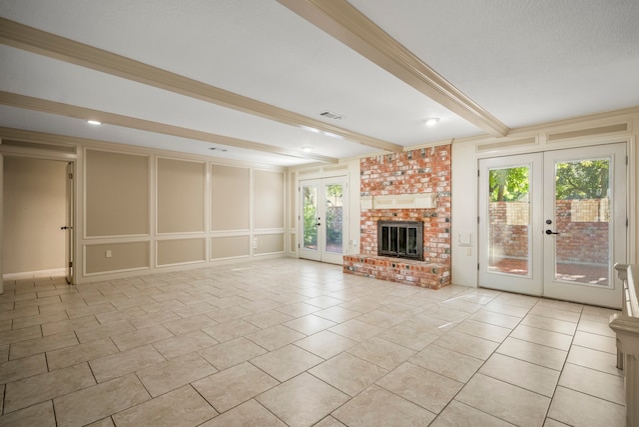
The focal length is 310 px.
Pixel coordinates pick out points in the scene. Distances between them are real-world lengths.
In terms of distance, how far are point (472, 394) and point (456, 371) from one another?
0.97 ft

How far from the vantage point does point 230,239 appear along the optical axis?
23.7 feet

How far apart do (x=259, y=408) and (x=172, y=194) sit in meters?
5.32

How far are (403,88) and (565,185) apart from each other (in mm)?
2859

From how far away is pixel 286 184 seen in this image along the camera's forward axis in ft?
27.4

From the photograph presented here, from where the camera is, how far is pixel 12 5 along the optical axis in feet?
6.17

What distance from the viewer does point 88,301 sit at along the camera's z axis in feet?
13.7

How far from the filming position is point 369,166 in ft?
21.2

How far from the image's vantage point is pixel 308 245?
311 inches

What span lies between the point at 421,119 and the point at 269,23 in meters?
2.65

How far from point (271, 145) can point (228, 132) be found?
3.76 feet

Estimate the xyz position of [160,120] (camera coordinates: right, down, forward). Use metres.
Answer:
(-2.17, -1.26, 4.19)

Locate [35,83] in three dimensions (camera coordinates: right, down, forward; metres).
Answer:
(-2.76, -1.26, 2.99)

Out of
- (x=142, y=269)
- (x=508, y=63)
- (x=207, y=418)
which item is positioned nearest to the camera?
(x=207, y=418)

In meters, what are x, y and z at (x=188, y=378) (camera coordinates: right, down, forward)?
(-0.97, 1.22, 2.28)

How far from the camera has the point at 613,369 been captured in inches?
95.0

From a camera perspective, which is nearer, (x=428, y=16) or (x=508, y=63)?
(x=428, y=16)

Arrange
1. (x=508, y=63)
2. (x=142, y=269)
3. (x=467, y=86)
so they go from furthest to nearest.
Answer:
(x=142, y=269) > (x=467, y=86) > (x=508, y=63)

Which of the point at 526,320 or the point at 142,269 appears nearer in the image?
the point at 526,320

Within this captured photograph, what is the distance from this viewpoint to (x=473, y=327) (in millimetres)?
3283

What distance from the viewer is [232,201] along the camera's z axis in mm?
7234

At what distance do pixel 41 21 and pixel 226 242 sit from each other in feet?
17.9

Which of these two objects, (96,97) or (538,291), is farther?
(538,291)
